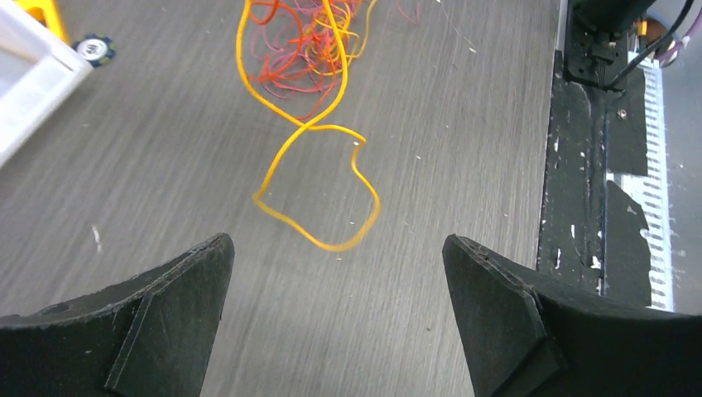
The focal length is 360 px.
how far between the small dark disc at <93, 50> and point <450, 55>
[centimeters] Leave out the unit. 37.6
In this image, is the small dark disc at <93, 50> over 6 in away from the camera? Yes.
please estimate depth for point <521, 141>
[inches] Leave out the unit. 14.6
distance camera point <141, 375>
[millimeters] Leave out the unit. 79
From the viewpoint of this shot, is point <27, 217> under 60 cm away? Yes.
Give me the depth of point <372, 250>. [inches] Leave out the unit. 12.4
